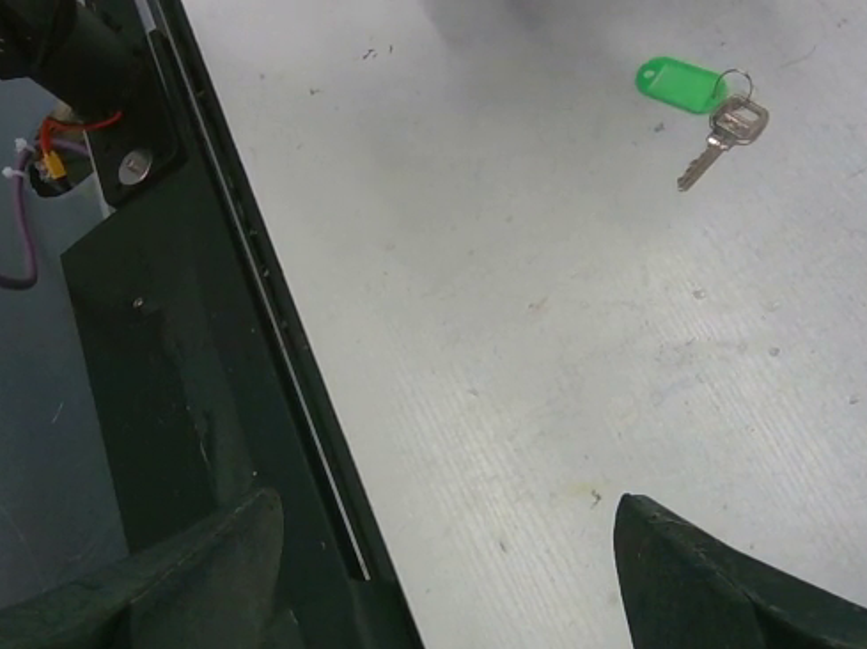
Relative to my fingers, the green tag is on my right.
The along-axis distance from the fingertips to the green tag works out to 28 cm.
